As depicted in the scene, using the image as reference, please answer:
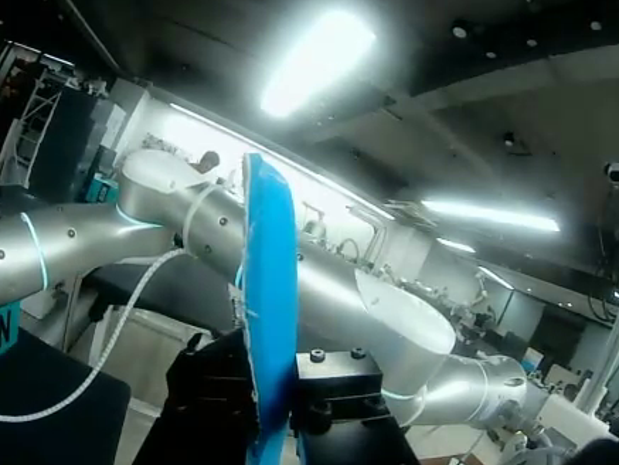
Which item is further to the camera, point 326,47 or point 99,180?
point 326,47

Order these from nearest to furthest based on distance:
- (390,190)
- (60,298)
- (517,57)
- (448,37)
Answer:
(60,298) < (517,57) < (448,37) < (390,190)

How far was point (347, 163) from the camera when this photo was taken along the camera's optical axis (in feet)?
16.126

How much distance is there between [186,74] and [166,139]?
3.679 ft

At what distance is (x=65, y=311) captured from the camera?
1.054 m

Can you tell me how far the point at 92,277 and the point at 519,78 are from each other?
2511mm

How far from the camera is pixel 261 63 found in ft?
9.581

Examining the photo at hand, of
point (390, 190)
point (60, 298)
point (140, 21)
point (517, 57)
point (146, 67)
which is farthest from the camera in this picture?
point (390, 190)

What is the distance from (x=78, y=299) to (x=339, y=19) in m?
1.992

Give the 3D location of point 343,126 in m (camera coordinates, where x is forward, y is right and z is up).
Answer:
(3.684, 0.456, 1.352)

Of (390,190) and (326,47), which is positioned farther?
(390,190)

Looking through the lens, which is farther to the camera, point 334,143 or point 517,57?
point 334,143

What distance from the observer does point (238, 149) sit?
466.9cm

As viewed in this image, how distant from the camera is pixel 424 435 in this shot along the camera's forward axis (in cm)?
220.5

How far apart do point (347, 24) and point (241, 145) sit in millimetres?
3582

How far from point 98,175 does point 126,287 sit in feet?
2.871

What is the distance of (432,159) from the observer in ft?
11.667

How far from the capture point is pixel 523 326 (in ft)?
15.940

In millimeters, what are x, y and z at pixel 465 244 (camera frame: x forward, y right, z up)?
(5509, 3173, -285)

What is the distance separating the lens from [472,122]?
2.502 m

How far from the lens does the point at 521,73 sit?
4.105ft

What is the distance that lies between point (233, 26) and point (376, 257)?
4477 mm

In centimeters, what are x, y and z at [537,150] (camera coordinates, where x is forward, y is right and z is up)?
(226.1, 230.0, 74.7)
